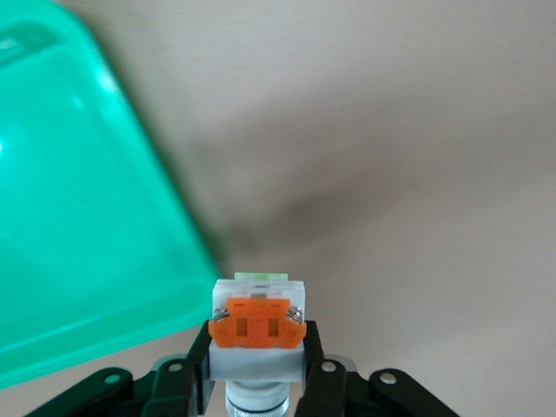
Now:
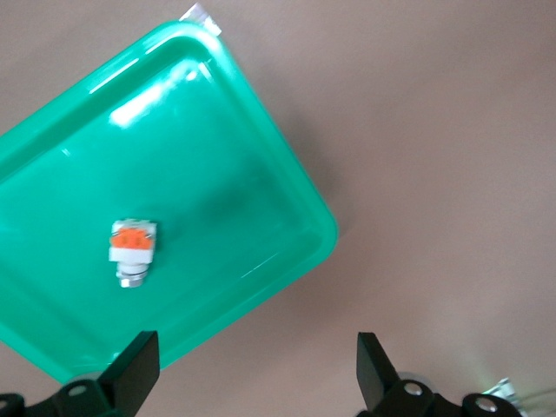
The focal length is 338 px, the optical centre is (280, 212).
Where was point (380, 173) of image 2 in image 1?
[302, 237]
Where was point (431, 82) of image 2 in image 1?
[388, 141]
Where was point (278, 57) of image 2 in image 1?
[185, 69]
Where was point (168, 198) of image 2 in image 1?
[35, 205]
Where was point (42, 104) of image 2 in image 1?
out of view
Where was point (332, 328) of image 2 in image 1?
[218, 391]
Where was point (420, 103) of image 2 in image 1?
[369, 165]
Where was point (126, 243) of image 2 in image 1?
out of view
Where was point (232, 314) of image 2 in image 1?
[86, 352]
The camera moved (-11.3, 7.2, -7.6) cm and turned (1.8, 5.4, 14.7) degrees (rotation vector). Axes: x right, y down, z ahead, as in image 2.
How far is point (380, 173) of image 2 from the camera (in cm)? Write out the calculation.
Same point in image 1: (302, 237)
Lens distortion: small
Corrected for the turn = (302, 237) rotated by (-1.8, -5.4, -14.7) degrees = (277, 245)
Parallax in x = 277 - 380 = -103 px
Pixels from centre = 277 - 280 = -3 px
Depth = (focal length * move right - pixels from centre * move ahead) / parallax = (338 * (-11.3) - (-3) * (-7.6)) / (-103) = (-3819.4 - 22.8) / (-103) = -3842.2 / (-103) = 37.3 cm
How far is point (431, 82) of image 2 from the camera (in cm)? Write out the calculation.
Same point in image 1: (388, 141)
Lens distortion: small
Corrected for the turn = (388, 141) rotated by (-1.8, -5.4, -14.7) degrees = (334, 133)
Parallax in x = 334 - 431 = -97 px
Pixels from centre = 334 - 280 = 54 px
Depth = (focal length * move right - pixels from centre * move ahead) / parallax = (338 * (-11.3) - 54 * (-7.6)) / (-97) = (-3819.4 - (-410.4)) / (-97) = -3409 / (-97) = 35.1 cm
